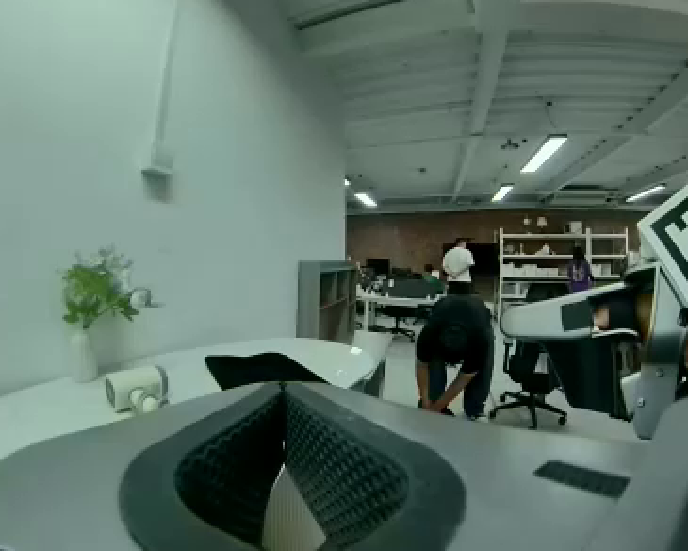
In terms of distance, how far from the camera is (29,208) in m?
0.374

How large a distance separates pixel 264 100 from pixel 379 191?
14.715 feet

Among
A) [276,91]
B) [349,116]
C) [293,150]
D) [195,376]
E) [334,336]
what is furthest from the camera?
[349,116]

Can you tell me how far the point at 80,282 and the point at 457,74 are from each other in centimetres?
325.5

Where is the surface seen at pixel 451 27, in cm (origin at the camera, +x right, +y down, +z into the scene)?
(74.9, -149.6, 140.7)

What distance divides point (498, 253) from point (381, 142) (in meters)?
3.945

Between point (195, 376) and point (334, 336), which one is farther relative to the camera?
point (334, 336)

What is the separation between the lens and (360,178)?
5.167 metres

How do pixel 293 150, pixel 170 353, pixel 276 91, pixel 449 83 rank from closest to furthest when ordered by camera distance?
pixel 170 353, pixel 276 91, pixel 293 150, pixel 449 83

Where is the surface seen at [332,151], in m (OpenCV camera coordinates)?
(-0.072, -1.078, 2.369)

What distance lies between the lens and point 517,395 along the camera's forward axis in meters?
2.792

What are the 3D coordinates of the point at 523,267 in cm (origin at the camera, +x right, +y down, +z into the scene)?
(403.1, -13.0, 617.1)

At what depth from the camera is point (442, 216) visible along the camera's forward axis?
243.24 inches

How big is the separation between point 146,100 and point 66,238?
0.486 meters

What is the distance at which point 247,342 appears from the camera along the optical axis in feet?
3.316

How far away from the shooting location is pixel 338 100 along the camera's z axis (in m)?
2.561

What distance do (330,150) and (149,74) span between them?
1.839 meters

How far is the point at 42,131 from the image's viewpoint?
1.208ft

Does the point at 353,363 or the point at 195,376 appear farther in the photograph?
the point at 353,363

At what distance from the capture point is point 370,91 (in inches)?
105.25

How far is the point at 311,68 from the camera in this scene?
75.59 inches

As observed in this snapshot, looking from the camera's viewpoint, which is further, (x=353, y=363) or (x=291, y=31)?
(x=291, y=31)

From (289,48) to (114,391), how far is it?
6.784ft
